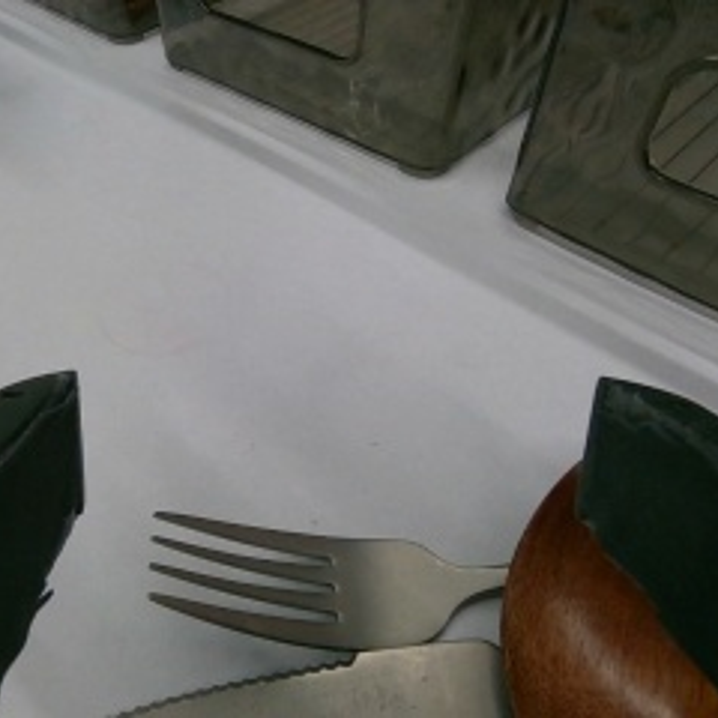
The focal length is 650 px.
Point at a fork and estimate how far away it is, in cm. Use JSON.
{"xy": [384, 593], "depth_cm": 13.2}
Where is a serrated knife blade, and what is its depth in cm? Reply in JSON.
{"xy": [435, 680], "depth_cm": 12.1}
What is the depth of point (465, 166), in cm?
23.1
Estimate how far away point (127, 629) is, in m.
0.13
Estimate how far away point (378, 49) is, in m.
0.21
